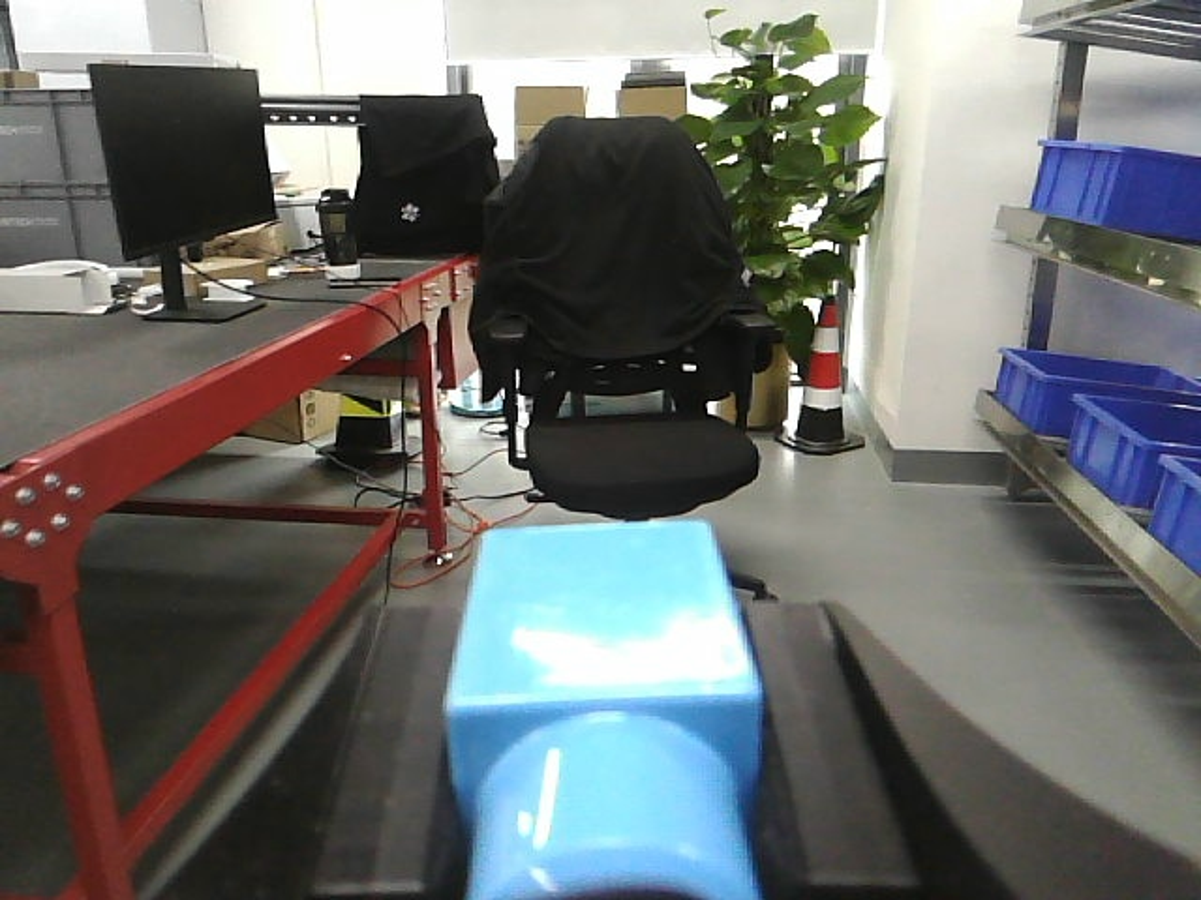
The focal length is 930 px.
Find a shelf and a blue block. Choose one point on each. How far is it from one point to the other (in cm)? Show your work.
Shelf: pixel (1098, 257), depth ≈ 194.0 cm
Blue block: pixel (601, 694), depth ≈ 8.6 cm
Gap across the image ≈ 109.8 cm
Depth gap = 194.0 - 8.6 = 185.4 cm
Total distance = √(gap across the image² + depth gap²) = √(109.8² + 185.4²) = 215.5 cm
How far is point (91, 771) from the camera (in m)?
1.176
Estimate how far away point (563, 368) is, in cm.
226.1
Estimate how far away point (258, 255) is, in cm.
234.7
